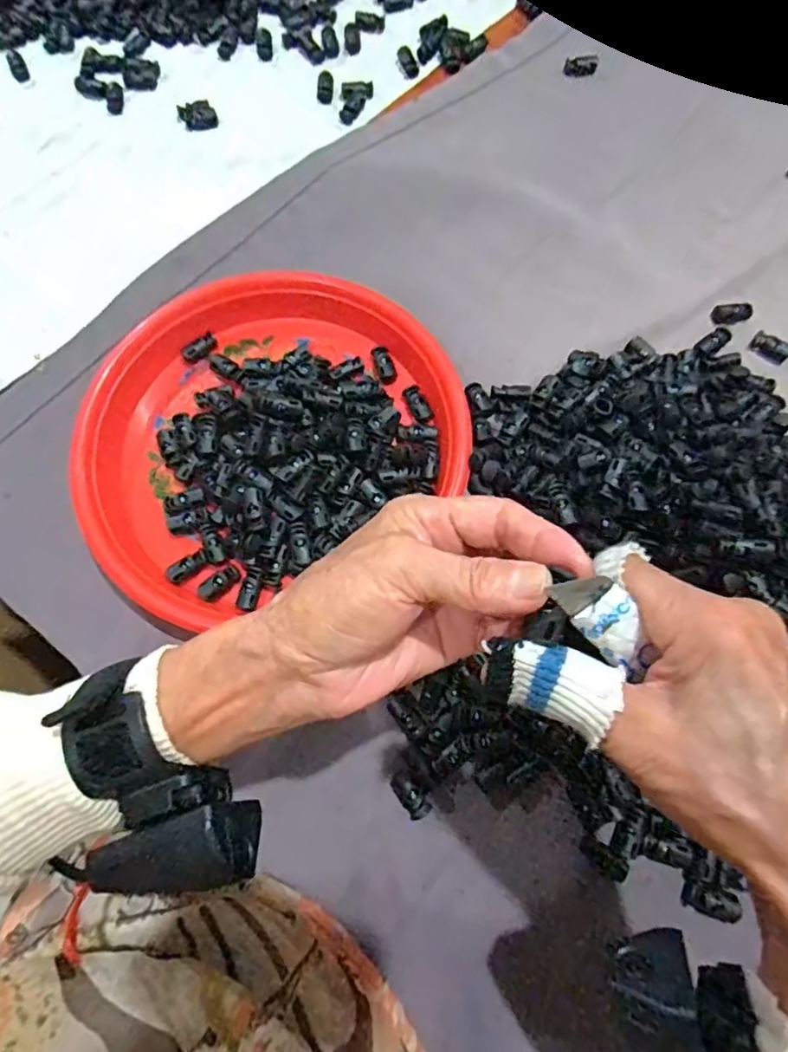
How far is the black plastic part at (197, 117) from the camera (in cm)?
49.4
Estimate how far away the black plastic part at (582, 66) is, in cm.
50.3
